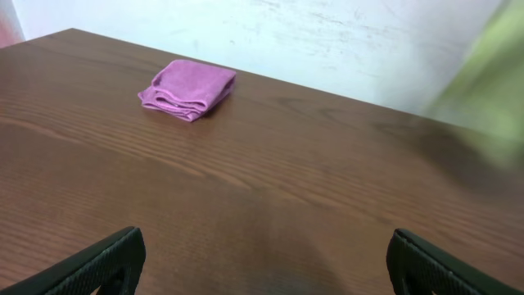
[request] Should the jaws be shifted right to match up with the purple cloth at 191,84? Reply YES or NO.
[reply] NO.
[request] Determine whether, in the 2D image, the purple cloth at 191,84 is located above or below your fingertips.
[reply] Above.
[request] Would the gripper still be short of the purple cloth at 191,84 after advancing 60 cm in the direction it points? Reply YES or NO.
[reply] NO.
